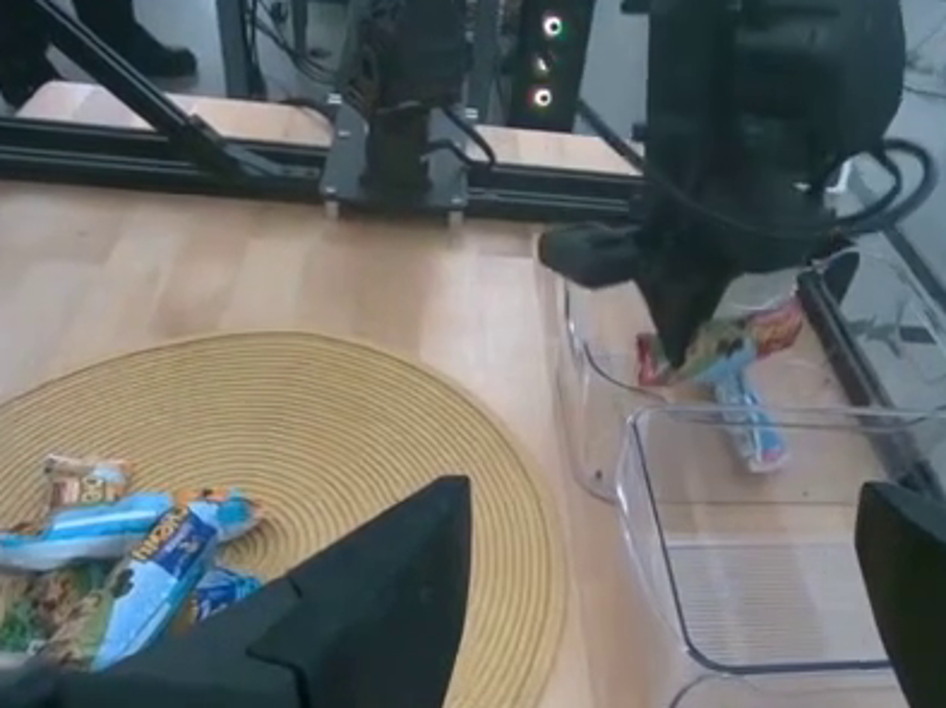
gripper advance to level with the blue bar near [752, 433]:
15.0 inches.
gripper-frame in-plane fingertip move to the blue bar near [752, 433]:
3.8 inches to the right, 5.9 inches down.
